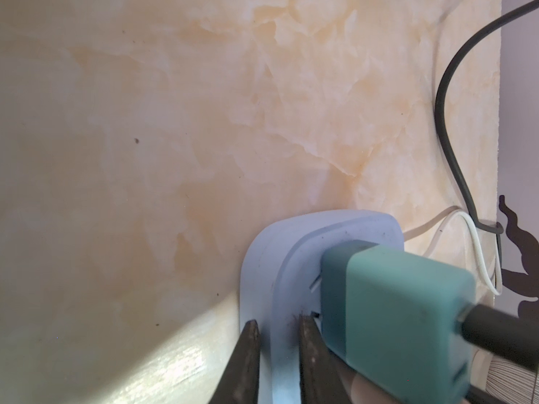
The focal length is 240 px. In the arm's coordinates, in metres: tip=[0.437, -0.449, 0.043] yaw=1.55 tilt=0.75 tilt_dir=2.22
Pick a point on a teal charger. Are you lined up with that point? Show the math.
Teal charger: at (395, 298)
Spot straight below the gripper: (274, 336)
Gap right in the image ≈ 0.021 m
Gap up in the image ≈ 0.021 m
Image right, in the arm's axes = (cos(yaw), sin(yaw)) = (cos(1.55), sin(1.55)) = (0.021, 1.000)
Image up, in the arm's axes = (-sin(yaw), cos(yaw)) = (-1.000, 0.021)
Move = gap right × image right + gap up × image up = 0.021 × (0.021, 1.000) + 0.021 × (-1.000, 0.021) = (-0.021, 0.021) m
New position = tip + move = (0.437, -0.449) + (-0.021, 0.021) = (0.416, -0.428) m
Distance to move = √((-0.021)² + 0.021²) = 0.030 m
Lined up (within 0.02 m)? 0.030 ≥ 0.02, so no
